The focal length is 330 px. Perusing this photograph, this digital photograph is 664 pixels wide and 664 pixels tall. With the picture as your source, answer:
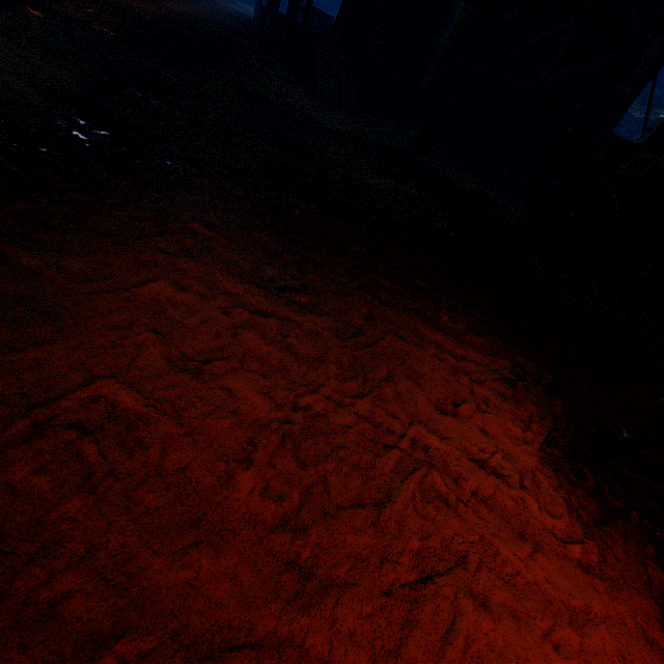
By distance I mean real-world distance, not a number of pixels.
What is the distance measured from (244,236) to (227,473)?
5.78 feet

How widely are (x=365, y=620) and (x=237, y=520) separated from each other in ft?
1.72

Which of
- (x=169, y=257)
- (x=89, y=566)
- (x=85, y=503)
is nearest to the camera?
(x=89, y=566)

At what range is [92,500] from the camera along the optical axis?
104 cm

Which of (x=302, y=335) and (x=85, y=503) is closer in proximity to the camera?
(x=85, y=503)

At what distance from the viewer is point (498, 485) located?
5.34ft

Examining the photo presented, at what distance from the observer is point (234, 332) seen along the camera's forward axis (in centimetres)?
174

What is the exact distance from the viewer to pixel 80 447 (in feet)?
3.69

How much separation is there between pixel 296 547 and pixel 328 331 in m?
1.16

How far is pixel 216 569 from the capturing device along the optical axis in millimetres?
1021

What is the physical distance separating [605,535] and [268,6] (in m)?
20.7

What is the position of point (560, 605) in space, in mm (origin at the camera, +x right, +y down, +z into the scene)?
(922, 1102, 1338)

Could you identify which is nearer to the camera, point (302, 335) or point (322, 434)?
point (322, 434)

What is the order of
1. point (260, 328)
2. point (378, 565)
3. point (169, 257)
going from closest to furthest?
point (378, 565)
point (260, 328)
point (169, 257)

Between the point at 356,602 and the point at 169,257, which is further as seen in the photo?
the point at 169,257

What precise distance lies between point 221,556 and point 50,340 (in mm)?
1092

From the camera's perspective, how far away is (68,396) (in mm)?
1213

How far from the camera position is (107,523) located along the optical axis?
101cm

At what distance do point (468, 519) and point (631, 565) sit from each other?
91 centimetres

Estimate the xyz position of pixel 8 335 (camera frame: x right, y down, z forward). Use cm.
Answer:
(-128, 1, 131)

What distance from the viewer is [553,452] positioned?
1.98m

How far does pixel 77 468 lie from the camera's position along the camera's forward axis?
3.57ft

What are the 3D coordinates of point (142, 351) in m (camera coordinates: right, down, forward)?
(-0.84, 0.09, 1.48)
